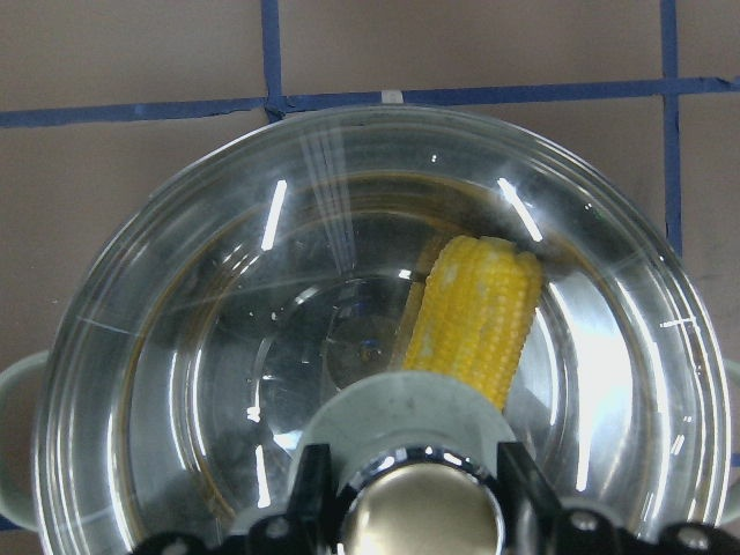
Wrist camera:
Operator: vertical gripper-frame offset to the corn @ <481, 294> in cm? Answer in JSON. Use signs: + is up.
Robot: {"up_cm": 4.2}
Operator: How much should the claw move across and up or down to aim at the lid @ <248, 295> in cm? Answer in JSON. Positive means right and up.
Robot: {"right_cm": -7.4, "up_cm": 3.7}
Operator: The corn @ <481, 294> is on the left or the right of the end effector? Answer in JSON.
Robot: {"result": "right"}
Operator: Robot self-check: advance 4.3 cm in gripper direction; still short of the corn @ <481, 294>? Answer in JSON.
Robot: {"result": true}
Operator: Along the gripper's pointing direction, how far is the fingertip plane from the lid @ <248, 295> in cm? Answer in JSON.
Robot: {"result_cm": 11.0}
